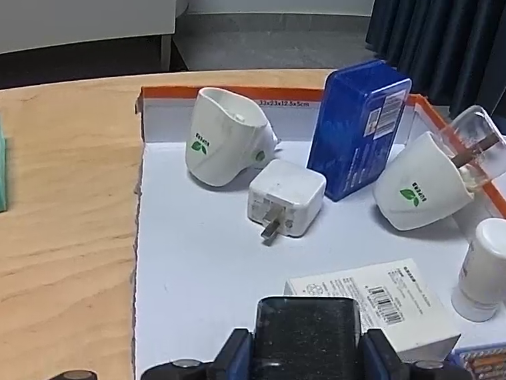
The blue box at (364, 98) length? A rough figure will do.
10 cm
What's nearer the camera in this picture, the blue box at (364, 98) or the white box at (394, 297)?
The white box
